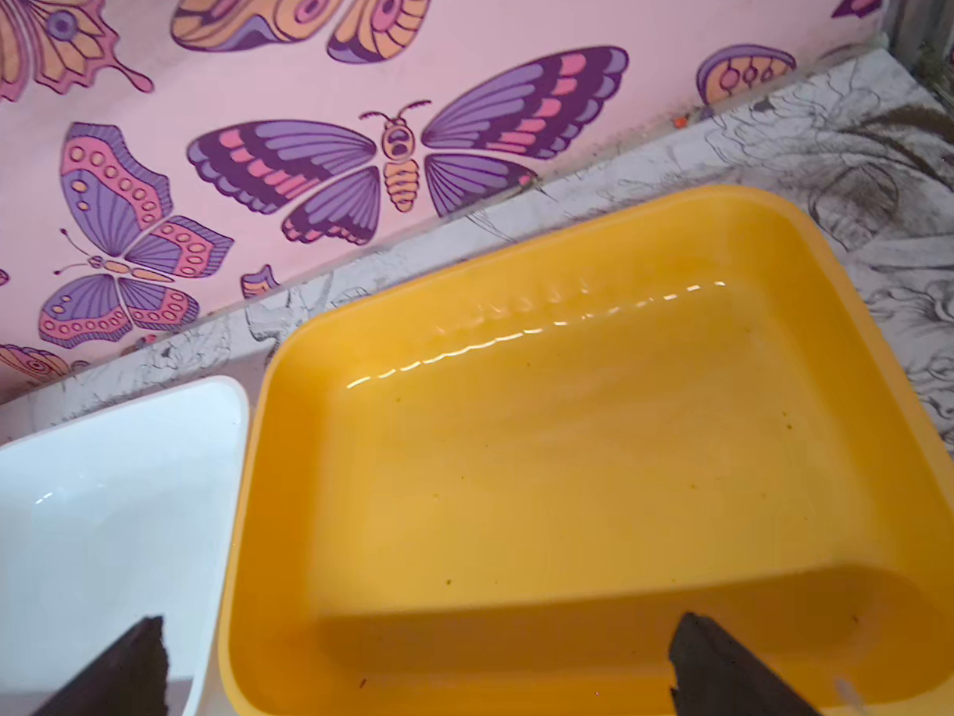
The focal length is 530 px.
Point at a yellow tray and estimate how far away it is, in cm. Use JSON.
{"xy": [612, 430], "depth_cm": 33.2}
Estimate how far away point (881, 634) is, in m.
0.232
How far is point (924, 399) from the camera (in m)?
0.273
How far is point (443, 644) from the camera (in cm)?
31.6
